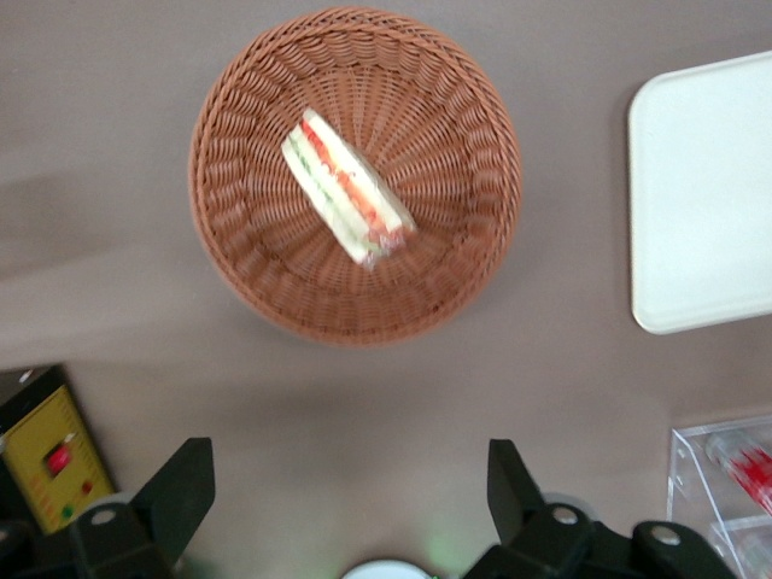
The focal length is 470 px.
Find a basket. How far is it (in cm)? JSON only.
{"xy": [241, 253], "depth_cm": 45.0}
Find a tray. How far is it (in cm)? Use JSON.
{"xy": [711, 194], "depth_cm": 47.4}
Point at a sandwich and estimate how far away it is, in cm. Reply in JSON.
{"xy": [348, 187], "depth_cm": 36.9}
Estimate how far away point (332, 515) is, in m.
0.610
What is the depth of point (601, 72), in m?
0.434
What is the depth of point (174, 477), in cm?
12.2
